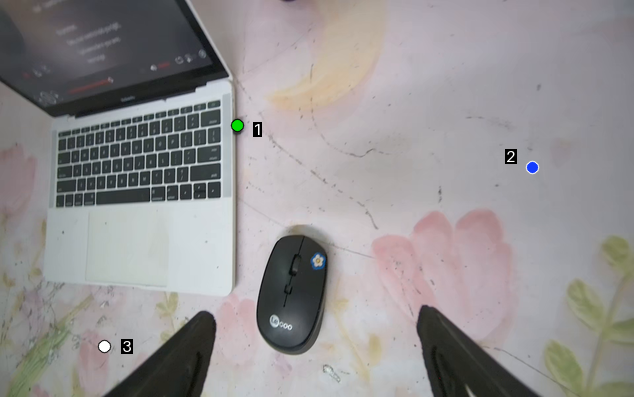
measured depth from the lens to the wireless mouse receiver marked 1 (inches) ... 9.3
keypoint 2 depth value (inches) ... 6.7
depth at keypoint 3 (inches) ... 11.0
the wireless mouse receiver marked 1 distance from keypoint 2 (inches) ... 10.3
